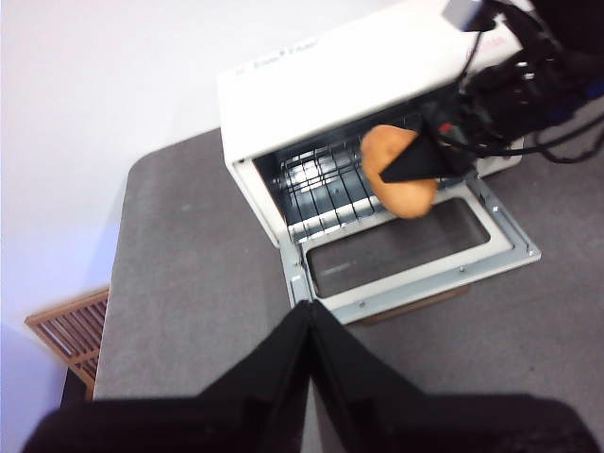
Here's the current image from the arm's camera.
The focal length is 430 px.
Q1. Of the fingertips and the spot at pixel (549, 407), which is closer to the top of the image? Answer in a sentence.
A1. The fingertips are closer to the top edge than the spot at pixel (549, 407).

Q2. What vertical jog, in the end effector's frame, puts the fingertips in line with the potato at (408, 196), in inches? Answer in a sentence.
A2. You'd move 2.5in down.

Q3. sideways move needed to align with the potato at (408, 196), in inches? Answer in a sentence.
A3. That's 4.3in right.

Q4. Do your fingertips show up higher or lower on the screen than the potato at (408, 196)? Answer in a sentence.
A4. The fingertips are lower in the 2D image.

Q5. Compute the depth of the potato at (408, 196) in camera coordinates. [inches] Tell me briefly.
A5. 18.8in.

